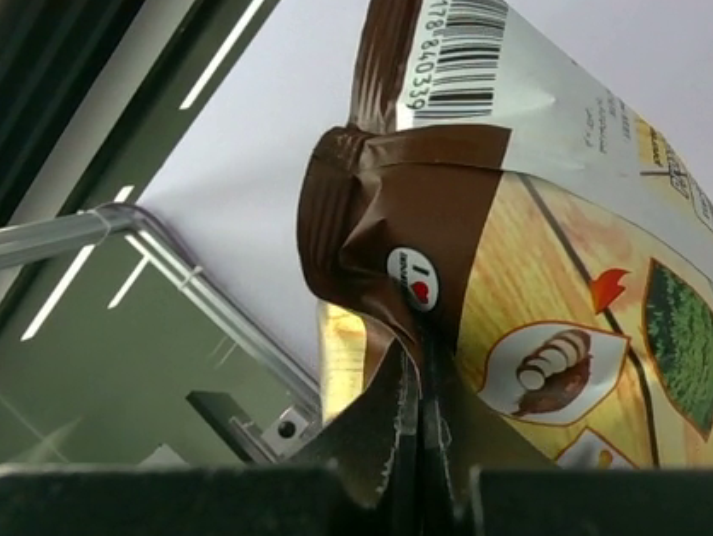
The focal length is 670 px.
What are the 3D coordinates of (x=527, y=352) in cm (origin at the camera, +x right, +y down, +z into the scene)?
(3.8, 1.9, 14.5)

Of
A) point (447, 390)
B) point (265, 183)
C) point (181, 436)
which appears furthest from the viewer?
point (181, 436)

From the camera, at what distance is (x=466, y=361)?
14.3cm

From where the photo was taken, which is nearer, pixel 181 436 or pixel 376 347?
pixel 376 347

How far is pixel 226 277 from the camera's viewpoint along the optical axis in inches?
35.12

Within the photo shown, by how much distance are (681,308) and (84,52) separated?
239.6 centimetres

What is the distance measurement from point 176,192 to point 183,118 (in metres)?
1.703

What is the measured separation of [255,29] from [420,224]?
2.384 m

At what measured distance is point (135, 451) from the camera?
2.930 meters

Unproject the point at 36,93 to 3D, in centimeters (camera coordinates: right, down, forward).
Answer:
(-100.2, -55.1, 220.3)

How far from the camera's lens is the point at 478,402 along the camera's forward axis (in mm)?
104

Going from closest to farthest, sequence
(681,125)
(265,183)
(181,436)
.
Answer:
(681,125), (265,183), (181,436)

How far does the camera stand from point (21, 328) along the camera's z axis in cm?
295.5

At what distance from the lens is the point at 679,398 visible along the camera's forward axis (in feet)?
0.503

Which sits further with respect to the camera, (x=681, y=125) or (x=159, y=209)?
(x=159, y=209)

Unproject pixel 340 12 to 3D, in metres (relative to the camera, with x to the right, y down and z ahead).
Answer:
(-0.018, -0.292, 0.768)

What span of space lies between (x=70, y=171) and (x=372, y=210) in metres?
2.577

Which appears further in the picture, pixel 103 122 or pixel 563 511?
pixel 103 122

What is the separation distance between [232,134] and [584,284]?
743 millimetres

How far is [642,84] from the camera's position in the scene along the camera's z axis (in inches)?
26.67

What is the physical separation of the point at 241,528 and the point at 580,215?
5.25 inches

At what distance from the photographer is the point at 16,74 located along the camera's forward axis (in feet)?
6.854

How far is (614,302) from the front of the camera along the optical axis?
0.494ft
